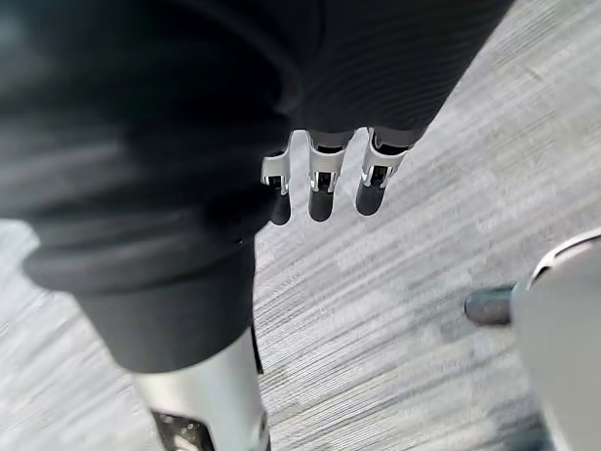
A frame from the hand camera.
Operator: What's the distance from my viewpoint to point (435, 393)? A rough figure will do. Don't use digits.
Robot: four hundred ninety-five millimetres
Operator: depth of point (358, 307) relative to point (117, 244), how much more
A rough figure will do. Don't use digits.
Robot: five hundred thirteen millimetres
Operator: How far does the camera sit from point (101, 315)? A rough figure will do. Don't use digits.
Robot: fifty-one millimetres
